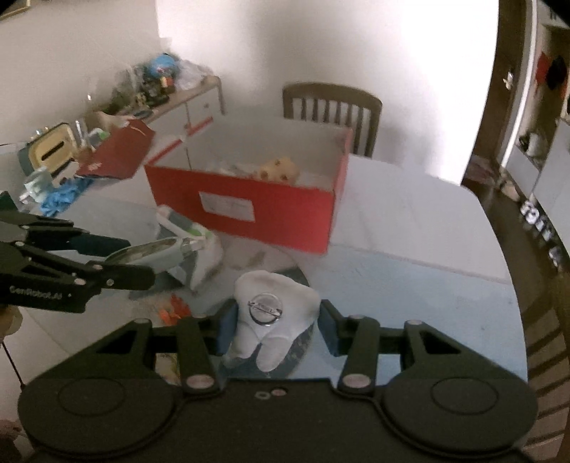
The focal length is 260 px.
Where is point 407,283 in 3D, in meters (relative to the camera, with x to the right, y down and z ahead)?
(0.169, 0.053, 0.321)

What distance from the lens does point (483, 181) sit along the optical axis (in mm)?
1905

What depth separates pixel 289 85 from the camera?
108.1 centimetres

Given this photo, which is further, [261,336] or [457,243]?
[457,243]

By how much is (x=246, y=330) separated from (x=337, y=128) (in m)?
0.398

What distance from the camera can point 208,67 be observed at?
109.9 cm

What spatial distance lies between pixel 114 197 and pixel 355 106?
102.3 cm

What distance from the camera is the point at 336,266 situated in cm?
34.7

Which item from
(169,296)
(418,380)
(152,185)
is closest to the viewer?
(418,380)

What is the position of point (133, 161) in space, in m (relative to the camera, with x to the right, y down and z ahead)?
(-0.362, -0.202, 0.566)

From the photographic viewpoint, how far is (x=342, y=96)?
1.013 metres

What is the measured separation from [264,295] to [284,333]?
0.073 feet

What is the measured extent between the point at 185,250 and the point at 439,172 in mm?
1341

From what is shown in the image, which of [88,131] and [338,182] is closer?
[338,182]

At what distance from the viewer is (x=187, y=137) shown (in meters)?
0.422

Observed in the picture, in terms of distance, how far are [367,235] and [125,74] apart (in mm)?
1168

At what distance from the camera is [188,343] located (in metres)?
0.076

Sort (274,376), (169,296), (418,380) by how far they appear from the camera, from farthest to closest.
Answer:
1. (169,296)
2. (274,376)
3. (418,380)

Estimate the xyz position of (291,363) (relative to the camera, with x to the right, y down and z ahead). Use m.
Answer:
(0.013, 0.124, 0.256)

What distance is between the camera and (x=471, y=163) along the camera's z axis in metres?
2.105

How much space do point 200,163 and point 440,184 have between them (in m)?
0.506

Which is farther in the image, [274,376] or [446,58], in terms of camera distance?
[446,58]

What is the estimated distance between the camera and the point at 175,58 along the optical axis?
1.084 m
